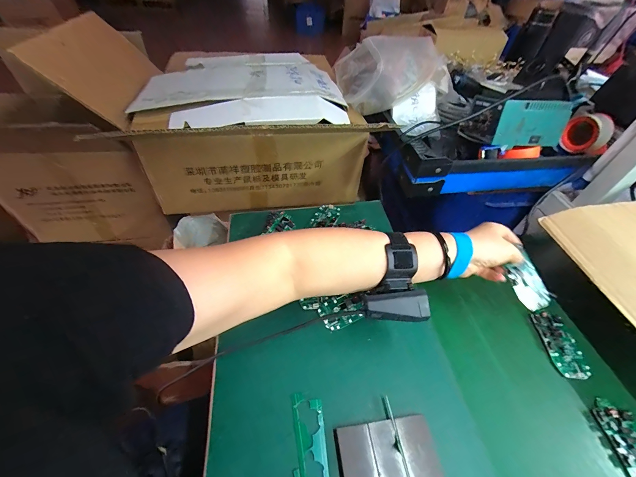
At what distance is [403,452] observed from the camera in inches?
11.63

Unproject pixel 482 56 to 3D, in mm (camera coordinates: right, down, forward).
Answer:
(451, -501, 767)

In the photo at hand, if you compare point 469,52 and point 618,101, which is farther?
point 469,52

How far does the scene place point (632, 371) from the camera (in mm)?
430

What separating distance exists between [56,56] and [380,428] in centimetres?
81.2

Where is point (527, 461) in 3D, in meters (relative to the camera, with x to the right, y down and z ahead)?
(0.230, 0.245, 0.306)

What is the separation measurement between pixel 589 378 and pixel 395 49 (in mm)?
595

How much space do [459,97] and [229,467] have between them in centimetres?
85.0

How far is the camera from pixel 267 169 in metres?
0.636

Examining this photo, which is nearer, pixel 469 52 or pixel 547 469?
pixel 547 469

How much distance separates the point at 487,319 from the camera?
41.1 centimetres

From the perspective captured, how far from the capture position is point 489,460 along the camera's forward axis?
302 mm

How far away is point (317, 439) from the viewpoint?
1.006 ft

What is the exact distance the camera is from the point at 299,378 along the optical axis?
0.347 metres

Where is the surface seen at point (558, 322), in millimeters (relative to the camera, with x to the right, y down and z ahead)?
(356, 124, 412)

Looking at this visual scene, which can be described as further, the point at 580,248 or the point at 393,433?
the point at 580,248

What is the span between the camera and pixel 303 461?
0.294m

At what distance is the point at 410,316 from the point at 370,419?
128 millimetres

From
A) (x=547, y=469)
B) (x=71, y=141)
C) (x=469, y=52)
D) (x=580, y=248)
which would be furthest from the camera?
(x=469, y=52)

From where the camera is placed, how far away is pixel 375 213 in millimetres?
567

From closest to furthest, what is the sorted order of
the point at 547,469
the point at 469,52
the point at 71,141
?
the point at 547,469 < the point at 71,141 < the point at 469,52

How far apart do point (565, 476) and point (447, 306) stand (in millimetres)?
206

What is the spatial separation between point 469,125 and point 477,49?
323 mm
